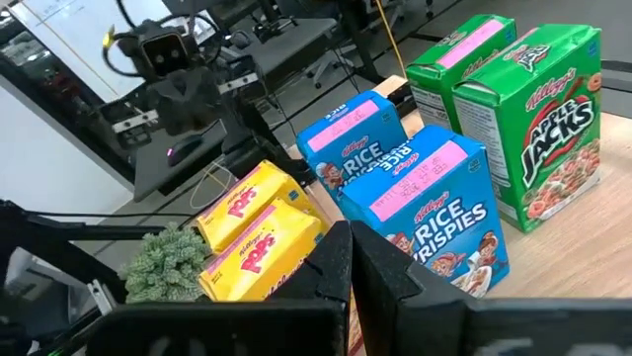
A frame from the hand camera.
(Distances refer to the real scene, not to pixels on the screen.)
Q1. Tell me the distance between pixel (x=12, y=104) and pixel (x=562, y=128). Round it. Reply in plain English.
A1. 3.9 metres

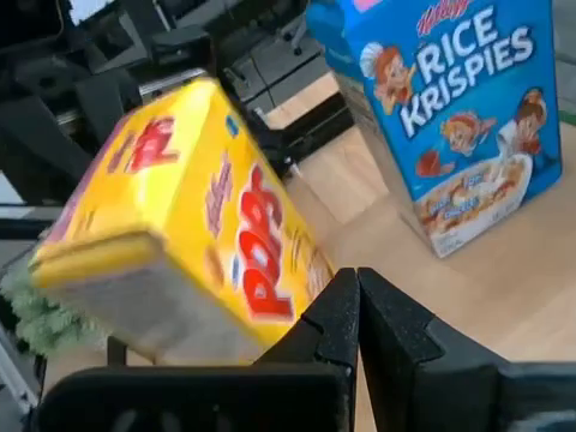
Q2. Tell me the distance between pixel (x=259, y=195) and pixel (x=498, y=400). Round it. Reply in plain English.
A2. 0.1 metres

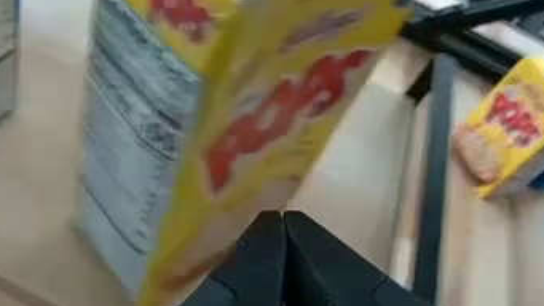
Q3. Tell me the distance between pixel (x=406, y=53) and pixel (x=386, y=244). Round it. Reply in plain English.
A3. 0.5 metres

